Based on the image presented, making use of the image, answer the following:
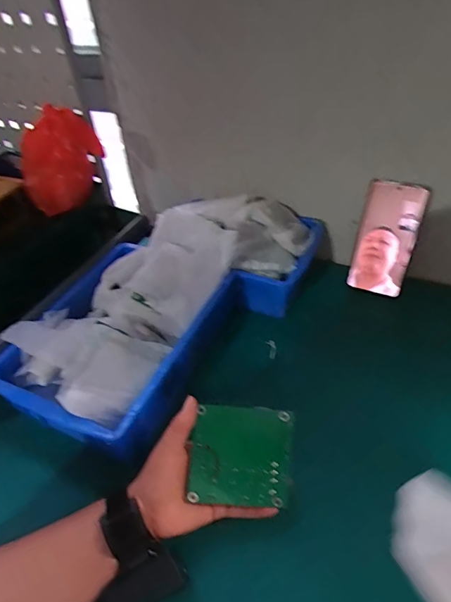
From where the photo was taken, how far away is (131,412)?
41.5 centimetres

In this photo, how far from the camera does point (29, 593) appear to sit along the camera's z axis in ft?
1.064

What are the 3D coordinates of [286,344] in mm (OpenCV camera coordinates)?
(84, 62, 566)

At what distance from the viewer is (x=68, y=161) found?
0.642m

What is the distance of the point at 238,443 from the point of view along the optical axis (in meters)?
0.374

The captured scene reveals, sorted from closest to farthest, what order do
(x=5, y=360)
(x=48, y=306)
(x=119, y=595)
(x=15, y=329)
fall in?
(x=119, y=595) → (x=15, y=329) → (x=5, y=360) → (x=48, y=306)

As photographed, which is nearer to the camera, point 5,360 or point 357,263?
point 5,360

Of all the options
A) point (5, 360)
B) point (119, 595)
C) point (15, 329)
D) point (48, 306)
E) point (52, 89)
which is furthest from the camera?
point (52, 89)

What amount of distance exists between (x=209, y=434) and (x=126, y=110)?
1.842 feet

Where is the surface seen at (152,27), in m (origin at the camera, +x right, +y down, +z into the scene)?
(-0.120, -0.446, 0.677)

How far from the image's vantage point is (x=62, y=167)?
652mm

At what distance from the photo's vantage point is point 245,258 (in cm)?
58.3

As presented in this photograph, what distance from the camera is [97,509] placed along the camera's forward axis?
35.8cm

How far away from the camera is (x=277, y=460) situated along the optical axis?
1.242 ft

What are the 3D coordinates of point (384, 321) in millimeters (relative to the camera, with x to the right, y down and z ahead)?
(226, 30, 585)

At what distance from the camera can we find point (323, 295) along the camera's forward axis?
2.058ft

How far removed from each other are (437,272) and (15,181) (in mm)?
683

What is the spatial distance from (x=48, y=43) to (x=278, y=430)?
585mm

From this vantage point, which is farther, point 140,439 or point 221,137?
point 221,137

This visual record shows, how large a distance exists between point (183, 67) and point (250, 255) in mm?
284

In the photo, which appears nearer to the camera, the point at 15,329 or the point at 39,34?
the point at 15,329

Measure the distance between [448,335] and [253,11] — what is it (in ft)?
1.688

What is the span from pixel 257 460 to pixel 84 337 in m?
0.224
